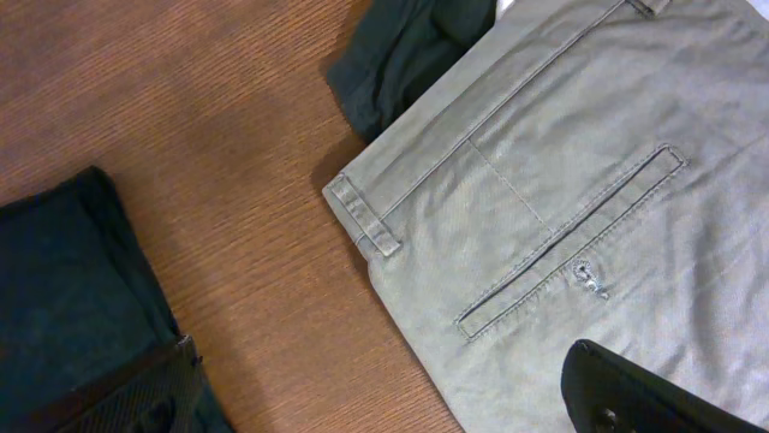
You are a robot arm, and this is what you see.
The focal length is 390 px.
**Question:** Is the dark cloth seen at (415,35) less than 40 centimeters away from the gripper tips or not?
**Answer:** Yes

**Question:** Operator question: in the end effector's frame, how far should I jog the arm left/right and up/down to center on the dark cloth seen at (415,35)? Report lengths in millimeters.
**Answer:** right: 18, up: 72

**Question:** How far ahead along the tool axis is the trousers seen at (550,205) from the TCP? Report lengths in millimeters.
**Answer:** 115

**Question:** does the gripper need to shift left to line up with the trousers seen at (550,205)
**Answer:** No

